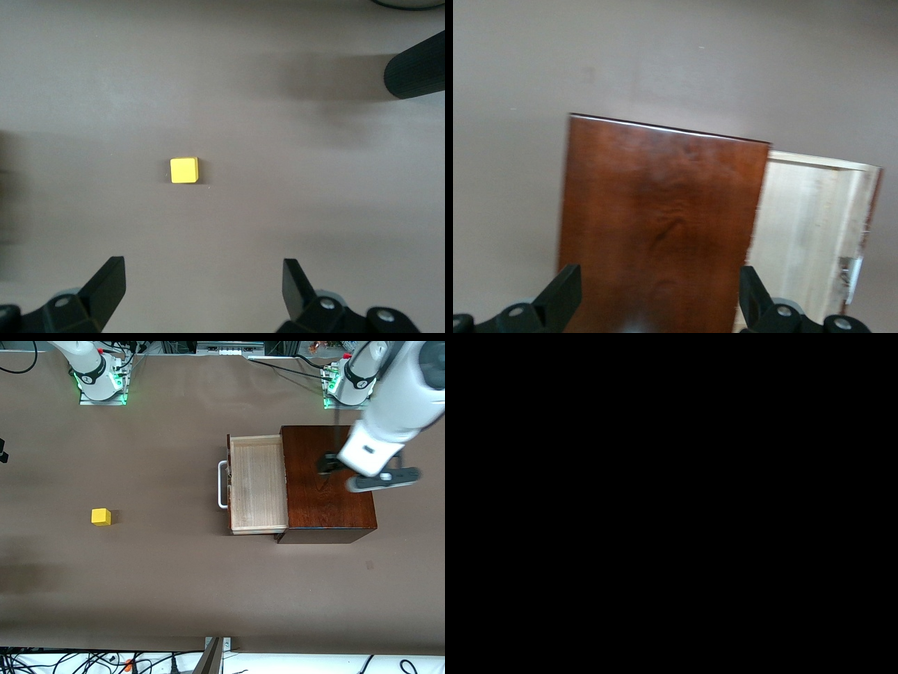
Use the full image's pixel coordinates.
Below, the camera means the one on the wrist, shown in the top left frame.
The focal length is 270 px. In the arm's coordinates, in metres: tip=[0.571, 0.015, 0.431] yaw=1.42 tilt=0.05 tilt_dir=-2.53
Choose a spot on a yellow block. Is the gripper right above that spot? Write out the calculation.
Yellow block: at (184, 170)
Spot straight below the gripper: (225, 178)
Offset right in the image ≈ -0.080 m
Offset up in the image ≈ 0.025 m
Image right, in the arm's axes = (cos(yaw), sin(yaw)) = (cos(1.42), sin(1.42)) = (0.150, 0.989)
Image up, in the arm's axes = (-sin(yaw), cos(yaw)) = (-0.989, 0.150)
Move = offset right · image right + offset up · image up = -0.080 · (0.150, 0.989) + 0.025 · (-0.989, 0.150) = (-0.037, -0.075) m
Goal = tip + move = (0.571, 0.015) + (-0.037, -0.075) = (0.534, -0.060) m
Distance to move = √((-0.037)² + (-0.075)²) = 0.084 m
Lined up (within 0.02 m)? 0.084 ≥ 0.02, so no
